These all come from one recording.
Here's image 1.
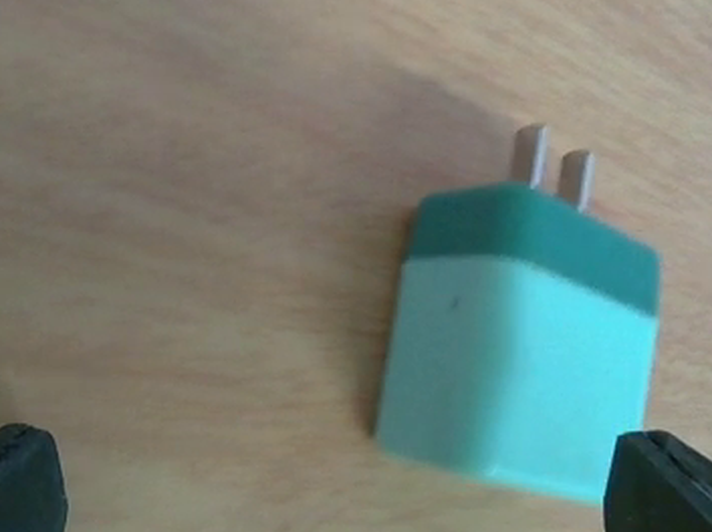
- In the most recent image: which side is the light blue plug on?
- Right
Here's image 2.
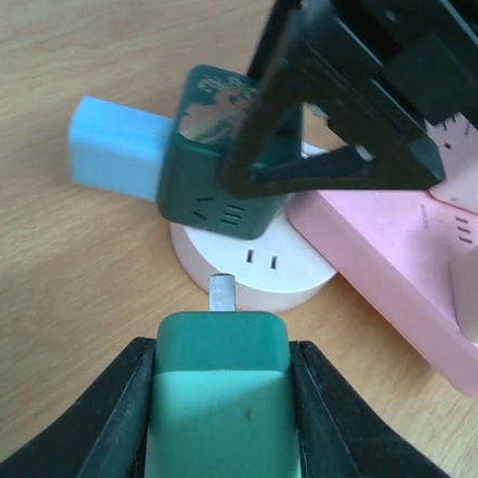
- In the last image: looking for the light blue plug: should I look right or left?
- Left
